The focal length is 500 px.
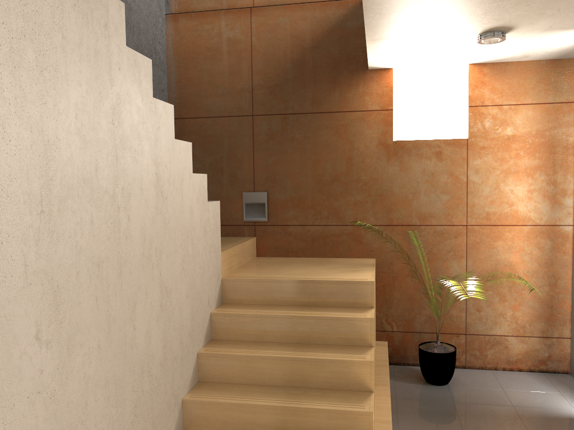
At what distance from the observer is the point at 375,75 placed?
4166 millimetres

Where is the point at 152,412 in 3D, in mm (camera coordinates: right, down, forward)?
(-652, 958, 2403)

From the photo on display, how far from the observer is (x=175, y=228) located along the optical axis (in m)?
2.69

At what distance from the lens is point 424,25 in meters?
3.03

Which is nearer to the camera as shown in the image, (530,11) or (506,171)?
(530,11)

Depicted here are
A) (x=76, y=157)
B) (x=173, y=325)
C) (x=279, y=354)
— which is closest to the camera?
(x=76, y=157)

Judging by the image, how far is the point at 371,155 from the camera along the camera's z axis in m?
4.21

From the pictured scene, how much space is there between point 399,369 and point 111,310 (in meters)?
2.86

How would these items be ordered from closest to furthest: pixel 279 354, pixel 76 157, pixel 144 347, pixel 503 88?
pixel 76 157 → pixel 144 347 → pixel 279 354 → pixel 503 88

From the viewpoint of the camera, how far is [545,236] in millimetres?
4005

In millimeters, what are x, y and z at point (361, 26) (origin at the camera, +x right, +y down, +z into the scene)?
(626, -1578, 4159)

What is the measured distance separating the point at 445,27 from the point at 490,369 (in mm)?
2776

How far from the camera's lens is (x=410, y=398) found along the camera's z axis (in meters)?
3.63

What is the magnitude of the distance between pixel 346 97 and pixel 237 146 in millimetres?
1035

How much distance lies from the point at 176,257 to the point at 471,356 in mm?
2770

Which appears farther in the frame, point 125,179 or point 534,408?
point 534,408

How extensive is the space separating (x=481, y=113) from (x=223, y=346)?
2731 mm

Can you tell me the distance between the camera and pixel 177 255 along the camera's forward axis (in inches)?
107

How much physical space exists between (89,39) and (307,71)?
2.61 meters

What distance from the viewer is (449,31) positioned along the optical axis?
124 inches

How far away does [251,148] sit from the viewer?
4.39 meters

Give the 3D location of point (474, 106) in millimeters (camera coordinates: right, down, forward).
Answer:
(1524, -881, 4039)

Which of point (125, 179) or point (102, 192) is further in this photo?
point (125, 179)
